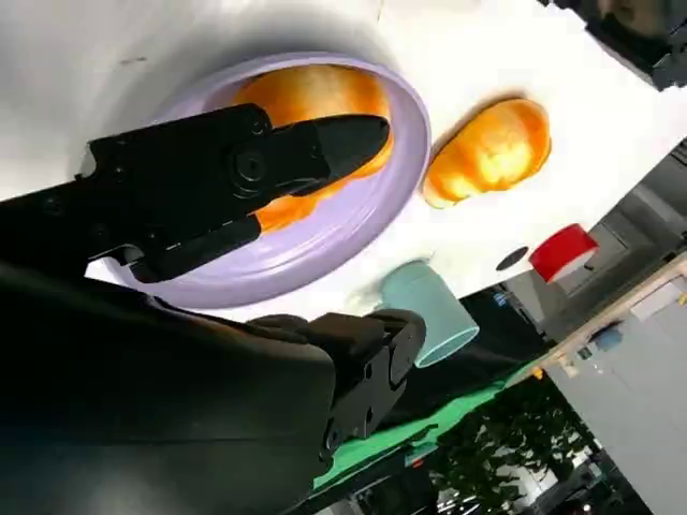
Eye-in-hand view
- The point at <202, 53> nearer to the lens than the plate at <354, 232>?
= yes
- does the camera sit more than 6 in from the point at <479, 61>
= yes
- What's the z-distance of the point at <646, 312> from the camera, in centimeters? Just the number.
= 173.4
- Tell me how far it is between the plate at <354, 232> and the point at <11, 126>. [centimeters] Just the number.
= 21.5
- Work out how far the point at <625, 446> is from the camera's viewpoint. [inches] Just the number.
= 81.9
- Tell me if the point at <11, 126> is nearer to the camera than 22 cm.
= yes
